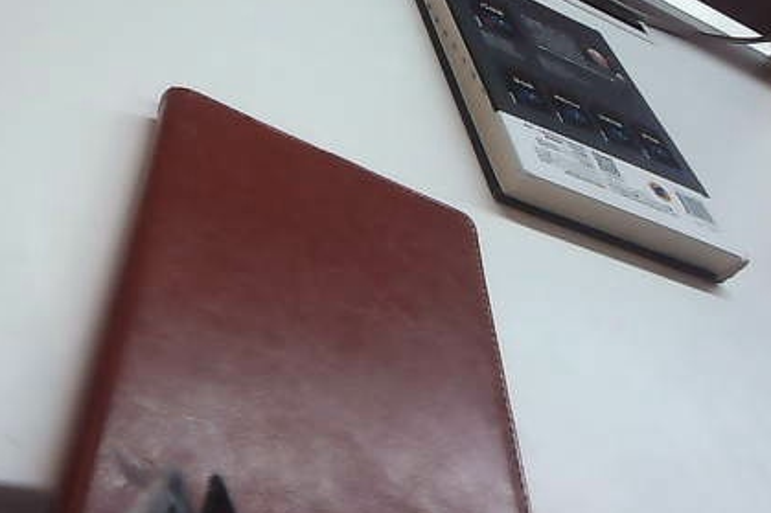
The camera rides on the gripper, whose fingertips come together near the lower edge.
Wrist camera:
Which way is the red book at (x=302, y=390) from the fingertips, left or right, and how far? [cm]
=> 1.8 centimetres right.
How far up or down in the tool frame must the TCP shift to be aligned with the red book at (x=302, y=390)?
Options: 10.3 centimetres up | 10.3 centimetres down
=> 10.3 centimetres down
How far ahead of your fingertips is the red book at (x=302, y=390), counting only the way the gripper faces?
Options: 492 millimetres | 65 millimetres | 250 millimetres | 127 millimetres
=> 127 millimetres
